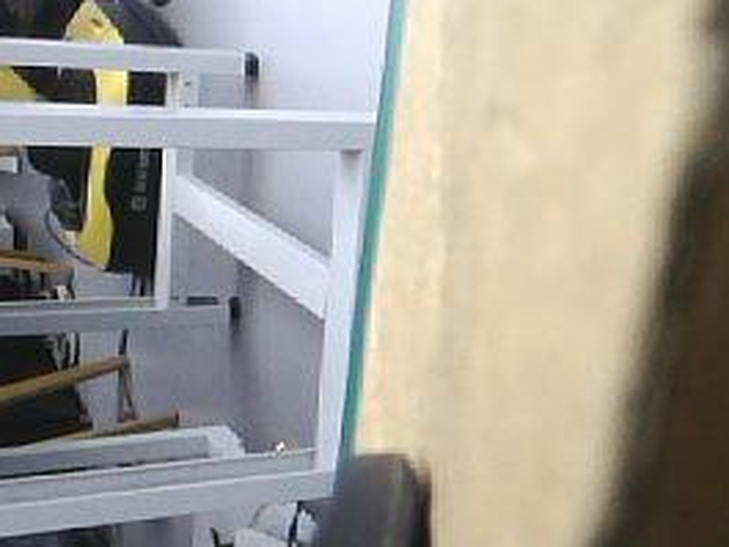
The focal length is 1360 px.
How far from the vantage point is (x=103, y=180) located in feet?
10.15

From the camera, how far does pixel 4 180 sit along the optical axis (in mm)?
4204

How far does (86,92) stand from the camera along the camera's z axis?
119.56 inches

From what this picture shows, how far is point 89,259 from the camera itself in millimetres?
3190

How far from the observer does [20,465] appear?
2.25 m

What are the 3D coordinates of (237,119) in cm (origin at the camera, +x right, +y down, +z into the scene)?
(-17.1, -20.9, 183.9)

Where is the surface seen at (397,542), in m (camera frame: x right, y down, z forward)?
(0.002, 0.019, 0.099)

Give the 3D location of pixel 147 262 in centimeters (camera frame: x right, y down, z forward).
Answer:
(-48.6, -2.6, 307.3)

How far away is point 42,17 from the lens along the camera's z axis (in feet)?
11.93

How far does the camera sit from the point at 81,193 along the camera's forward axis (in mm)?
3302

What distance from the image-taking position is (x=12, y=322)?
2625 mm

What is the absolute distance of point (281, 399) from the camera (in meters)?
2.51
